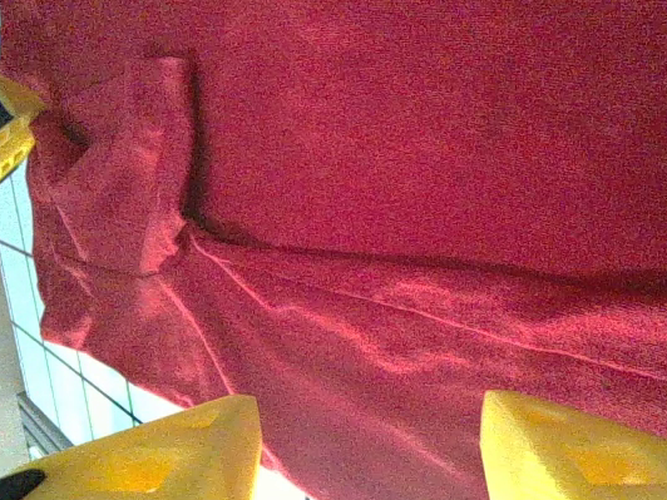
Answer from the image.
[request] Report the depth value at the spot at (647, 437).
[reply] About 0.068 meters.
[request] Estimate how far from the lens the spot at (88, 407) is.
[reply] Looks like 0.467 meters.
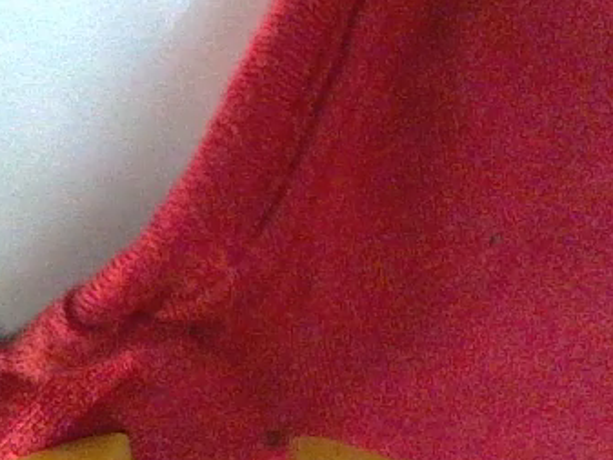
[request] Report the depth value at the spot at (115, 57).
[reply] About 0.071 meters.
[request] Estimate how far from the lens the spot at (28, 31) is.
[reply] Looks like 0.066 meters.
